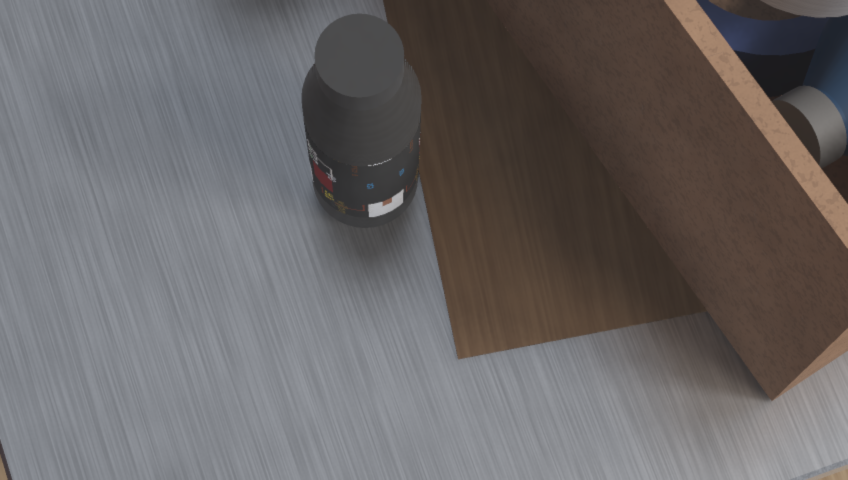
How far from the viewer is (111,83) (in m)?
0.757

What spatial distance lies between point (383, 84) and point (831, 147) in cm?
16.4

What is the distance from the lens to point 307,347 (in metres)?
0.728

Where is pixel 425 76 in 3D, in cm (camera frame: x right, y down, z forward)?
(0.1, -6.7, 75.8)

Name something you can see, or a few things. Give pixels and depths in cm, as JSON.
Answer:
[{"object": "bottle", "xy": [362, 122], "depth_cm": 63.7}]

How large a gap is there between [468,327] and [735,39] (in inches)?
5.99

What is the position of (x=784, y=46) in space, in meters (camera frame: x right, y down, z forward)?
(0.138, -0.074, 0.710)

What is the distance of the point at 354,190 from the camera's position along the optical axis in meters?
0.694

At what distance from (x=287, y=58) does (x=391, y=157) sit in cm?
11.5

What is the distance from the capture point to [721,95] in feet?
1.926

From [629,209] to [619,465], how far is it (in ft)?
0.339

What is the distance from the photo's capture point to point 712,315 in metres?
0.731

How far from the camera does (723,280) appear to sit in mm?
693

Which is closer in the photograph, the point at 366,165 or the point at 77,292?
the point at 366,165

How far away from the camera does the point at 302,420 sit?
2.364 ft

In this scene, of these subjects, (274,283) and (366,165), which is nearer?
(366,165)

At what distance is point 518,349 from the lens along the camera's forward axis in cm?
73.0

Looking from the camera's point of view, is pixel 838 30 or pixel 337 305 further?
pixel 337 305
